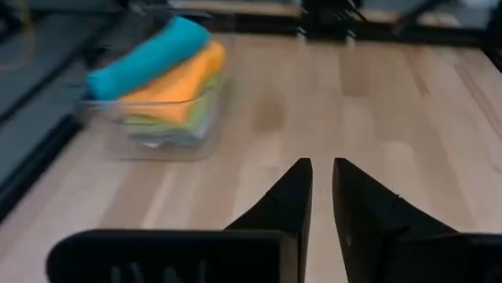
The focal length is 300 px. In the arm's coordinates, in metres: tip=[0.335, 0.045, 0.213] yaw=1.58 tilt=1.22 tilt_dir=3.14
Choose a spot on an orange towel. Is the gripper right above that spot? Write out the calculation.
Orange towel: at (176, 88)
Going straight down, the gripper lands: below the picture
Gap right in the picture ≈ -0.158 m
Gap up in the picture ≈ 0.242 m
Picture right, in the arm's axes = (cos(yaw), sin(yaw)) = (cos(1.58), sin(1.58)) = (-0.009, 1.000)
Picture up, in the arm's axes = (-sin(yaw), cos(yaw)) = (-1.000, -0.009)
Move = gap right × picture right + gap up × picture up = -0.158 × (-0.009, 1.000) + 0.242 × (-1.000, -0.009) = (-0.241, -0.160) m
Goal = tip + move = (0.335, 0.045) + (-0.241, -0.160) = (0.094, -0.115) m
Distance to move = √((-0.241)² + (-0.160)²) = 0.289 m
Lined up (within 0.02 m)? 0.289 ≥ 0.02, so no
